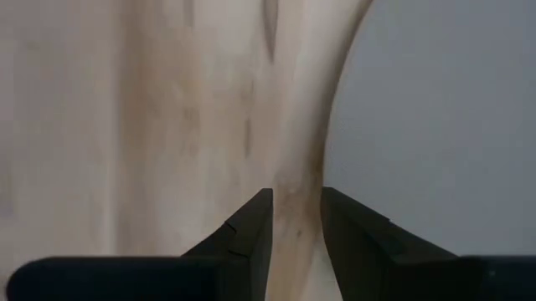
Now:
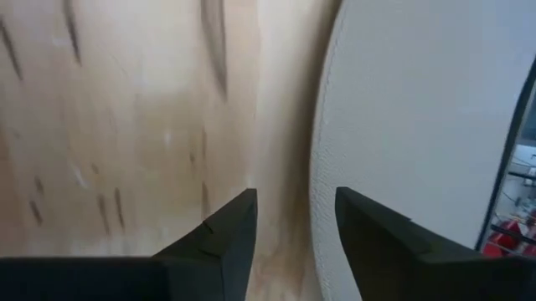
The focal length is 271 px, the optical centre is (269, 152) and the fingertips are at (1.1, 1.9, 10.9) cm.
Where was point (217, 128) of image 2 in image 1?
[263, 82]
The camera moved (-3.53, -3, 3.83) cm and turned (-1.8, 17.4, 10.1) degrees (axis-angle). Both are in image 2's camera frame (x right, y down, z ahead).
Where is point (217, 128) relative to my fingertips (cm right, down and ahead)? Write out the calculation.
Match in image 1: (263, 82)
Lens distortion: small
With the camera's turn undone = (263, 82) rotated by (1.8, -17.4, -10.1) degrees = (163, 78)
Parallax in x = 163 − 217 = -54 px
Pixels from centre = 163 − 269 = -106 px
Depth = (focal length × move right − pixels from centre × move ahead) ÷ parallax = (271 × (-3.53) − (-106) × 3.83) ÷ (-54) = (-956.63 − (-405.98)) ÷ (-54) = -550.65 ÷ (-54) = 10.2 cm
Right of the camera = (x − centre x) × depth ÷ focal length = (217 − 269) × 10.2 ÷ 271 = -2.0 cm
Down from the camera = (y − centre y) × depth ÷ focal length = (128 − 152) × 10.2 ÷ 271 = -0.9 cm
Offset = (right, down, depth) − fingertips = (-2.0, -0.9, 10.2) − (1.1, 1.9, 10.9) = (-3.1, -2.8, -0.7) cm
Would the fingertips close on that exact spot? no
